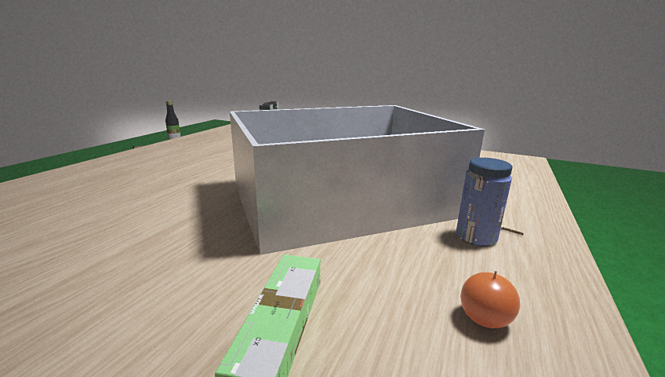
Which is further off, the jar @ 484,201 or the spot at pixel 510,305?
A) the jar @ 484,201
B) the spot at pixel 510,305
A
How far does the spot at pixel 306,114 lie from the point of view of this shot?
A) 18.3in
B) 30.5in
B
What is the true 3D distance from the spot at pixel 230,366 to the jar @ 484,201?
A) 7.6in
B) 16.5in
B
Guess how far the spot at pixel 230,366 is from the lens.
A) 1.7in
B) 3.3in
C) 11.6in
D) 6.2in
C
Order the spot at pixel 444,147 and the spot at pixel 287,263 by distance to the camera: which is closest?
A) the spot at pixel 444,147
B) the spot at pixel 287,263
B
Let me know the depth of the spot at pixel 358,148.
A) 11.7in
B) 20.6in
B
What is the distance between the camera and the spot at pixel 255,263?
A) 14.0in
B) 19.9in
B
